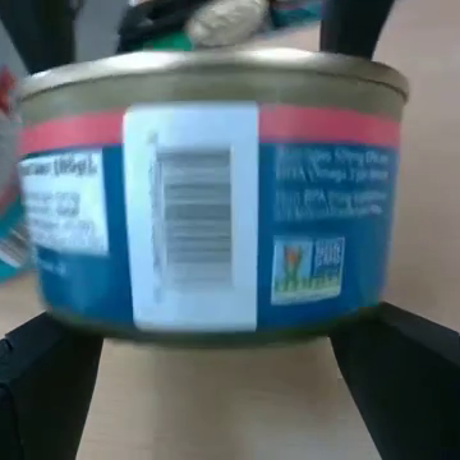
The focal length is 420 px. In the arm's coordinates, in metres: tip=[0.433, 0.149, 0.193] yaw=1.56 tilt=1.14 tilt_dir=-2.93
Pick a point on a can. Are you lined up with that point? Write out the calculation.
Can: at (206, 211)
Going straight down, the gripper lands at: (216, 306)
Gap right in the picture ≈ 0.016 m, after correcting for the viewing angle (in raw pixels, the point is left of the landing spot)
Gap up in the picture ≈ -0.016 m, after correcting for the viewing angle (in raw pixels, the point is above the landing spot)
Picture right, in the arm's axes = (cos(yaw), sin(yaw)) = (cos(1.56), sin(1.56)) = (0.011, 1.000)
Picture up, in the arm's axes = (-sin(yaw), cos(yaw)) = (-1.000, 0.011)
Move = gap right * picture right + gap up * picture up = 0.016 * (0.011, 1.000) + (-0.016) * (-1.000, 0.011) = (0.016, 0.016) m
New position = tip + move = (0.433, 0.149) + (0.016, 0.016) = (0.449, 0.165) m
Length of the move = sqrt(0.016^2 + 0.016^2) = 0.023 m
Lined up (within 0.02 m)? 0.023 >= 0.02, so no
